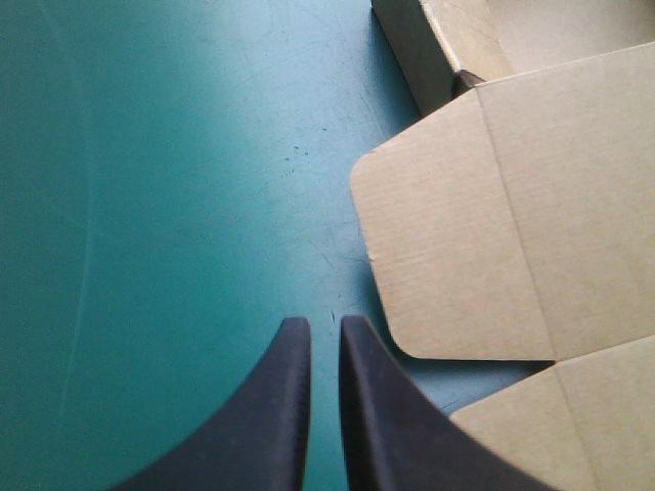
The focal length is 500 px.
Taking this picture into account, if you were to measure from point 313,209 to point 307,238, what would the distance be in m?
0.025

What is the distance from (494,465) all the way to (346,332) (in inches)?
1.81

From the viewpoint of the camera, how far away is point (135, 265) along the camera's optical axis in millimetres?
385

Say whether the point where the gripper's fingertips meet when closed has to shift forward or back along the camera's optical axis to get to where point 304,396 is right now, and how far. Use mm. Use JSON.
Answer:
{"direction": "back", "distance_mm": 23}

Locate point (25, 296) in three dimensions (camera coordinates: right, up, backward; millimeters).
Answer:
(-222, -56, -380)

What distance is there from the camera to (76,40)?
1.588ft

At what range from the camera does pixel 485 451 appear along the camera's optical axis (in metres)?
0.066

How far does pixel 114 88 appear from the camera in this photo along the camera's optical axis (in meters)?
0.457

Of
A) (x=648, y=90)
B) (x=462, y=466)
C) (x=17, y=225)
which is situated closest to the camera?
(x=462, y=466)

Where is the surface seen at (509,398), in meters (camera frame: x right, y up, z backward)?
(0.111, -0.107, -0.307)

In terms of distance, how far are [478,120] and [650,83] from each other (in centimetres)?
10.0

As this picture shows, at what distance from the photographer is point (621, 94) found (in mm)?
301

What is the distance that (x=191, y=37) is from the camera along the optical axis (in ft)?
1.570

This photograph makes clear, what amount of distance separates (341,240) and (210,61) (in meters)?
0.215

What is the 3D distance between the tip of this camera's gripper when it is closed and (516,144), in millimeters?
230

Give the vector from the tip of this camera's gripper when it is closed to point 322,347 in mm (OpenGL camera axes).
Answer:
(-2, -56, -230)

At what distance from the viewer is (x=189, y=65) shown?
463 mm

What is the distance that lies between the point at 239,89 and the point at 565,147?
27.2cm

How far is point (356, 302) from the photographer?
1.187 ft

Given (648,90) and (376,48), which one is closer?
(648,90)

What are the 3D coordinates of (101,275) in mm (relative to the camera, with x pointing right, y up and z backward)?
(-167, -42, -383)

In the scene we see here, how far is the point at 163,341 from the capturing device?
1.178 feet

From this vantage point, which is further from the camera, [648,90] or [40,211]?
[40,211]

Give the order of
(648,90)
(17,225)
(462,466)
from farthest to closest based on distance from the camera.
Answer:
(17,225)
(648,90)
(462,466)

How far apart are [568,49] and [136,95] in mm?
378

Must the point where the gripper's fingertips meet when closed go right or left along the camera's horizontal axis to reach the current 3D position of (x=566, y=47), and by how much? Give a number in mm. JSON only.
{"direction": "right", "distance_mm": 207}

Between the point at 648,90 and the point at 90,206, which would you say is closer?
the point at 648,90
